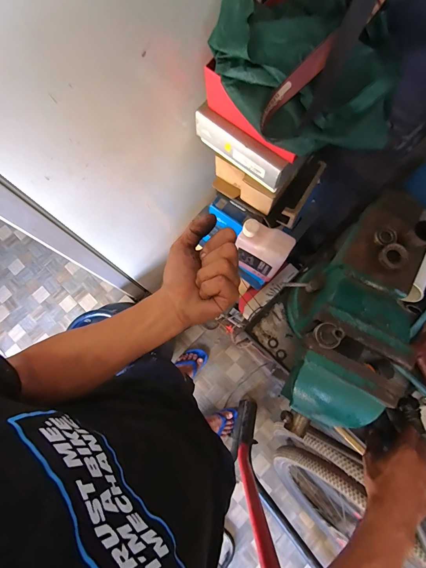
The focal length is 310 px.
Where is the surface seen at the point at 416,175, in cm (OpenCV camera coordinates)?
(37.4, -19.9, 56.0)

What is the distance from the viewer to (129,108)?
0.480m

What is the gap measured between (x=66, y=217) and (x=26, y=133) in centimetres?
18.1

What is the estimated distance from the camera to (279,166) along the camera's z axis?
0.548 metres

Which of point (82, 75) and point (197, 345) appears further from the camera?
point (197, 345)

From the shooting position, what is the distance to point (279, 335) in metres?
0.567

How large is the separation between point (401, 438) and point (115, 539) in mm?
408

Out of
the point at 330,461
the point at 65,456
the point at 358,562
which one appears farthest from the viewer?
the point at 330,461

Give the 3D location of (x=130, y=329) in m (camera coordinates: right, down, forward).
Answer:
(-0.103, 0.056, 0.380)

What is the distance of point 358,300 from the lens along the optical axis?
396 millimetres

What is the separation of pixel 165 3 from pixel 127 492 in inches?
23.66

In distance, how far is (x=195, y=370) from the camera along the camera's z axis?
1.362 meters

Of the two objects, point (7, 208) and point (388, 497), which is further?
point (7, 208)

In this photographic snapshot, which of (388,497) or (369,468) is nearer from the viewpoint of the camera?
(388,497)

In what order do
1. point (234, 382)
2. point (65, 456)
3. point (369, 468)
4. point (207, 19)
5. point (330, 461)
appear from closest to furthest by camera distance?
point (65, 456), point (369, 468), point (207, 19), point (330, 461), point (234, 382)

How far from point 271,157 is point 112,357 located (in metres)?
0.426

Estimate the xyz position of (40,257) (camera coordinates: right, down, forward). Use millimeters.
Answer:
(-864, -133, 1534)

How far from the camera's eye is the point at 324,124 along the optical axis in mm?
422

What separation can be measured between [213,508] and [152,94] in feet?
2.114

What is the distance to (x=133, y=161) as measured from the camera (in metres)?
0.587

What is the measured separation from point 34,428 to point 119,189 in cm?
49.3

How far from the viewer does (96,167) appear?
51.9 centimetres

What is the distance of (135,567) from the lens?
0.207 m
